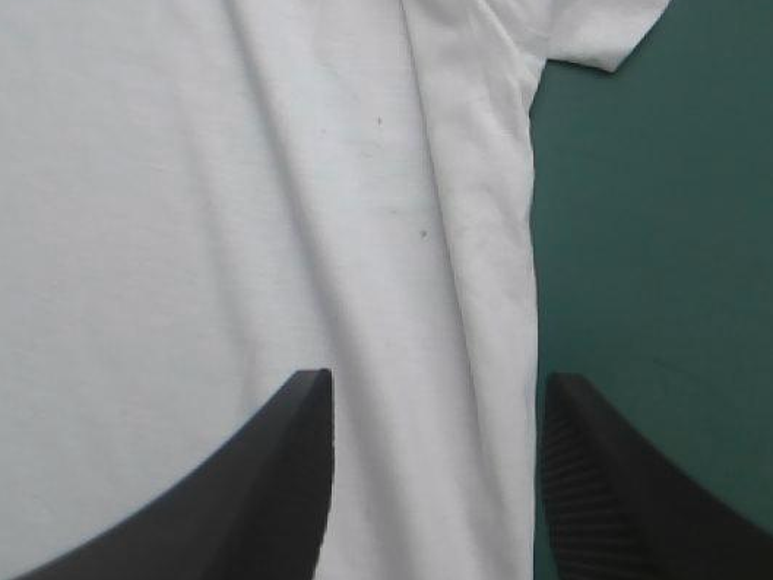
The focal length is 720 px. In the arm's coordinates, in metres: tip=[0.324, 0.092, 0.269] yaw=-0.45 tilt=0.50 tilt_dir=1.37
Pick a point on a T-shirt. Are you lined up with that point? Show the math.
T-shirt: pixel (247, 149)
Where the gripper would land: (483, 369)
Error right in the image ≈ -0.105 m
Error up in the image ≈ 0.090 m
Image right, in the arm's axes = (cos(yaw), sin(yaw)) = (cos(-0.45), sin(-0.45)) = (0.900, -0.435)
Image up, in the arm's axes = (-sin(yaw), cos(yaw)) = (0.435, 0.900)
Move = error right × image right + error up × image up = -0.105 × (0.900, -0.435) + 0.090 × (0.435, 0.900) = (-0.055, 0.127) m
New position = tip + move = (0.324, 0.092) + (-0.055, 0.127) = (0.269, 0.219) m
Length of the move = √((-0.055)² + 0.127²) = 0.138 m
Lined up (within 0.02 m)? 0.138 ≥ 0.02, so no
